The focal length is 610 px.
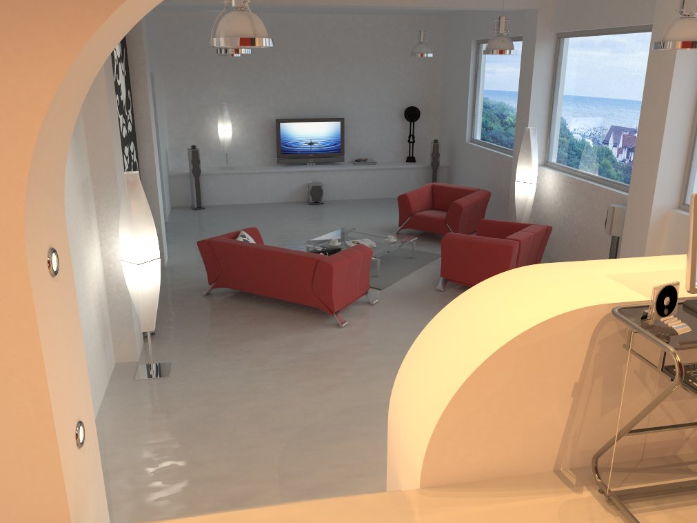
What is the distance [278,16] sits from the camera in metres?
11.6

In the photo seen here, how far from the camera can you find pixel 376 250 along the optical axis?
26.1ft

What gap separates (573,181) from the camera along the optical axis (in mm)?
7924

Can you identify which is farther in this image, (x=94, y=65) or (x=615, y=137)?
(x=615, y=137)

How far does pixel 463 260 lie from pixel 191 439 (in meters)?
3.91

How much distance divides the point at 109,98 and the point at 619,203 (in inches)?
216

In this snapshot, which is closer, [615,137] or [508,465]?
[508,465]

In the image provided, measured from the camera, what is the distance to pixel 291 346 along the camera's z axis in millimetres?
5922

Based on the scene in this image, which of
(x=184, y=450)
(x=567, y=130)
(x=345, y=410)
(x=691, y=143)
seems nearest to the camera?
(x=184, y=450)

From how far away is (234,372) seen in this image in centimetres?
542

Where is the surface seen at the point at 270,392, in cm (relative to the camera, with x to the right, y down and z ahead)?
(-65, 109, 509)

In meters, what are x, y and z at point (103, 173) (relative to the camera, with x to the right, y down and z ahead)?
(-2.04, -0.73, 5.08)

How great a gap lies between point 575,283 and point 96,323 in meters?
3.85

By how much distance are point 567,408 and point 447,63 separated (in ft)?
35.2

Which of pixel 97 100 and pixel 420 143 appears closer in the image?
pixel 97 100

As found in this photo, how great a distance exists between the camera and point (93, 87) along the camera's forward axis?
4.87m

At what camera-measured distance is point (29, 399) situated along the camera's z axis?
2022mm

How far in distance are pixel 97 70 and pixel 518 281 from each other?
1.87m

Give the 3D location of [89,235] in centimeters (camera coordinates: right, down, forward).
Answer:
(-207, -21, 487)

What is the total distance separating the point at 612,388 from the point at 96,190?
4.27 meters

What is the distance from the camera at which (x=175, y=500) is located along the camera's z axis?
3842 mm

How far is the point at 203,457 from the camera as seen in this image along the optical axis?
4.26m

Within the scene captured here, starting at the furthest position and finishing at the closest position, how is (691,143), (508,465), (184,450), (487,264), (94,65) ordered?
(487,264) > (691,143) > (184,450) > (508,465) > (94,65)
